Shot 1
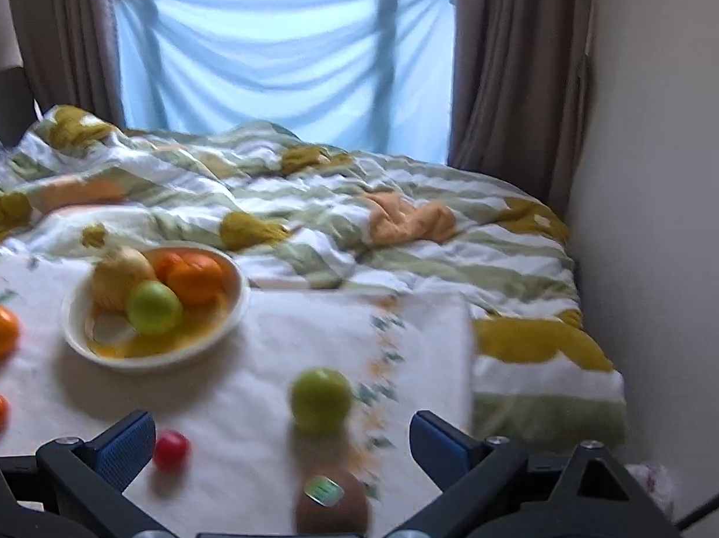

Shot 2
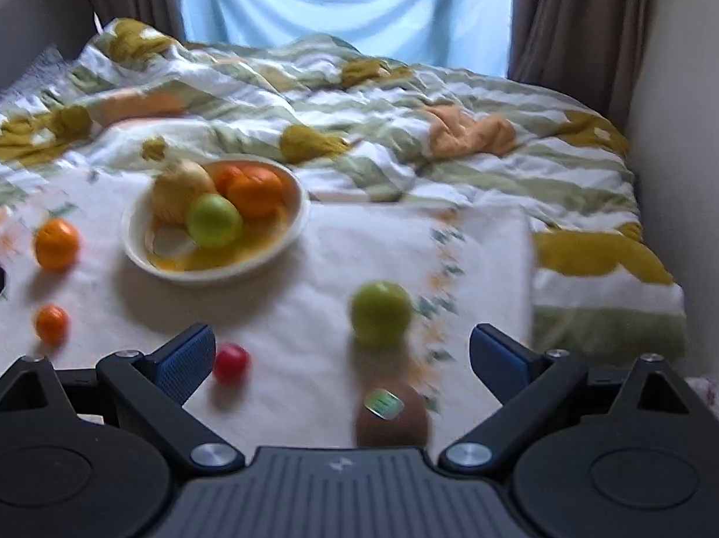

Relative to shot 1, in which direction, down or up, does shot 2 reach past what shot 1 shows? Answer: down
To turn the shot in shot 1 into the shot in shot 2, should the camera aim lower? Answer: yes
